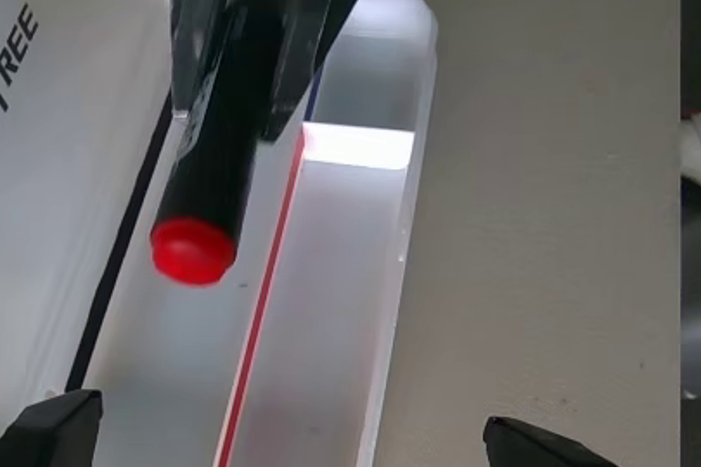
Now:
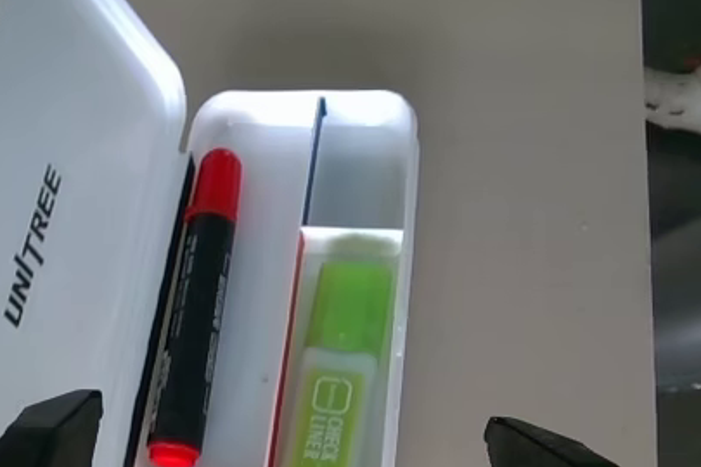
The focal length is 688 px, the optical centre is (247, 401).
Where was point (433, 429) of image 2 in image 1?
[431, 350]
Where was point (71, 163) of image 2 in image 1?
[53, 12]
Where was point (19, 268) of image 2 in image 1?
out of view
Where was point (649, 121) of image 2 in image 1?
hidden
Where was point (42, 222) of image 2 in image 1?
[11, 63]
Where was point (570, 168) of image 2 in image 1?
[597, 97]
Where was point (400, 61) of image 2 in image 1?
out of view
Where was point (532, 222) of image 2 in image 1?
[553, 146]
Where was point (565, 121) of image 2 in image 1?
[593, 51]
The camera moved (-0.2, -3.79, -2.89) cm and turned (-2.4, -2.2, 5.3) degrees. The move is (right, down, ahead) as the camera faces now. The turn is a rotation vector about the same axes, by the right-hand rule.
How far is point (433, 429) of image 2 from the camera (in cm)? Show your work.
Match in image 1: (431, 350)
Lens distortion: small
With the camera's turn undone = (431, 350) rotated by (2.4, 2.2, -5.3) degrees = (454, 302)
Shift in y = 302 - 429 = -127 px
Pixels from centre = 302 - 401 = -99 px
Depth = (focal length · move down - pixels from centre · move ahead) / shift = (688 · (-3.79) - (-99) · (-2.89)) / (-127) = (-2607.52 - 286.11) / (-127) = -2893.63 / (-127) = 22.8 cm
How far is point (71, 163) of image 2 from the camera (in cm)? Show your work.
Match in image 1: (53, 12)
Lens distortion: small
With the camera's turn undone = (53, 12) rotated by (2.4, 2.2, -5.3) degrees = (40, -3)
Shift in y = -3 - 163 = -166 px
Pixels from centre = -3 - 401 = -404 px
Depth = (focal length · move down - pixels from centre · move ahead) / shift = (688 · (-3.79) - (-404) · (-2.89)) / (-166) = (-2607.52 - 1167.56) / (-166) = -3775.08 / (-166) = 22.7 cm
